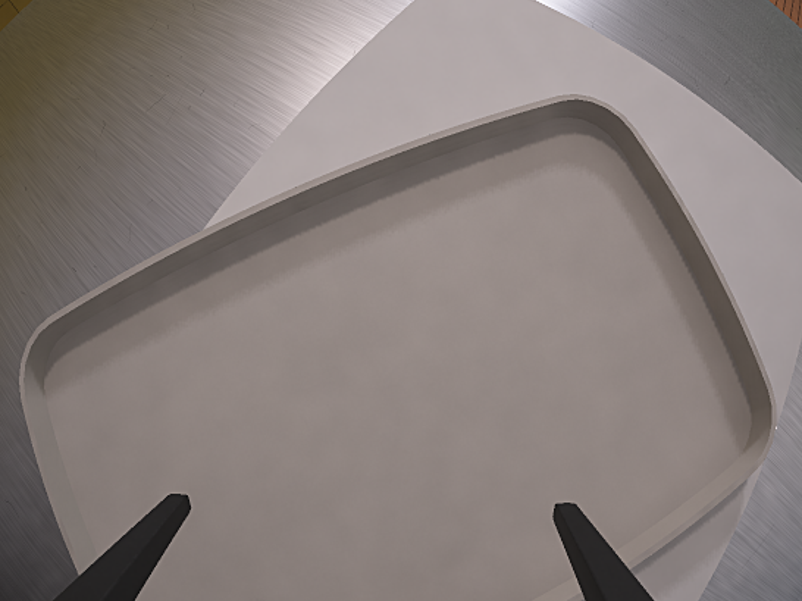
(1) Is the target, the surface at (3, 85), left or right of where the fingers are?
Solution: left
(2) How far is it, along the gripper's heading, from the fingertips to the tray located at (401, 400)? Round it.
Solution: 7 cm
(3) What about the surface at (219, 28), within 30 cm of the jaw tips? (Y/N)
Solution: Y
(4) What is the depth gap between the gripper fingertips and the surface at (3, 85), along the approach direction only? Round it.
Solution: 15 cm
